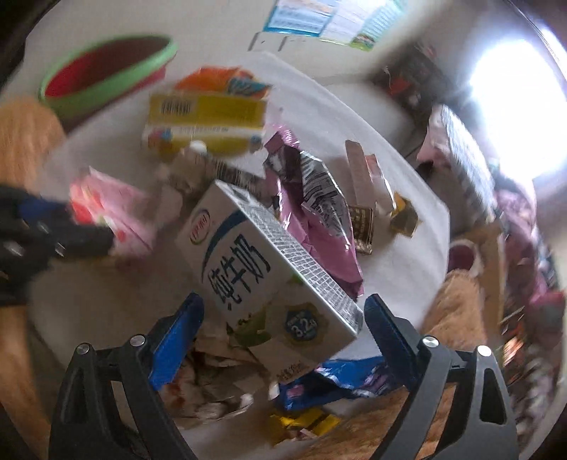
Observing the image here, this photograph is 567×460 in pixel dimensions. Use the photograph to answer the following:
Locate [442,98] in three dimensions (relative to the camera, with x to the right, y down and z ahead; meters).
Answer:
(1.806, -1.604, 1.577)

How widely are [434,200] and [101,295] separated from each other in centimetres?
50.9

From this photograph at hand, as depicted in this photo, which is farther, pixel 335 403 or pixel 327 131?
pixel 327 131

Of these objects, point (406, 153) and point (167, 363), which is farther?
point (406, 153)

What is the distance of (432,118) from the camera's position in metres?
1.01

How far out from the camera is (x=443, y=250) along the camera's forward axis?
1.017 ft

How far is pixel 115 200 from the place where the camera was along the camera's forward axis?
10.1cm

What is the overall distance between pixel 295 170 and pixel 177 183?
0.09m

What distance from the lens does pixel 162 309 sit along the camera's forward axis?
0.13m

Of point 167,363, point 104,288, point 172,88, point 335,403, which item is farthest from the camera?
point 172,88

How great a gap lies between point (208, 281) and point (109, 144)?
0.18 m

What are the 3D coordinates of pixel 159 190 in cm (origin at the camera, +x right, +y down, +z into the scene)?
(-10.5, -4.1, 16.1)

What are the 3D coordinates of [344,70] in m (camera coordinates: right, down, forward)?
(0.465, -1.275, 1.229)

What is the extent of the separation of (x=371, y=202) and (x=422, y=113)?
258.8 cm

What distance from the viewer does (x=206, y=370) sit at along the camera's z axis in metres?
0.10

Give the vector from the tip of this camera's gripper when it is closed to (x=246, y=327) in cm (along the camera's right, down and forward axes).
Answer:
(-1.9, 0.6, -3.3)

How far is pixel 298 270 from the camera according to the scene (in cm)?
9.0

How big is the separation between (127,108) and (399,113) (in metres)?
2.37

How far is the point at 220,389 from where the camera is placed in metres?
0.10

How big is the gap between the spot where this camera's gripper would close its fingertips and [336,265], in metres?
0.04

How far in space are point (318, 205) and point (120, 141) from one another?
7.97 inches

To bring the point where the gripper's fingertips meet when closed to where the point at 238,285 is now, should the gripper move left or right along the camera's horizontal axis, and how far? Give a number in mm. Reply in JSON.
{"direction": "left", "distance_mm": 22}

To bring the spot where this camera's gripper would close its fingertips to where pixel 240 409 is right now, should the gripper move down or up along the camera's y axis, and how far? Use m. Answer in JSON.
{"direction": "down", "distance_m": 0.070}

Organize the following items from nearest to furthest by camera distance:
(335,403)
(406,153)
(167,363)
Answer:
1. (167,363)
2. (335,403)
3. (406,153)

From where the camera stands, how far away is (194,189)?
14.1 centimetres

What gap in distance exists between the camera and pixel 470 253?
0.42m

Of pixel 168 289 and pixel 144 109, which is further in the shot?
pixel 144 109
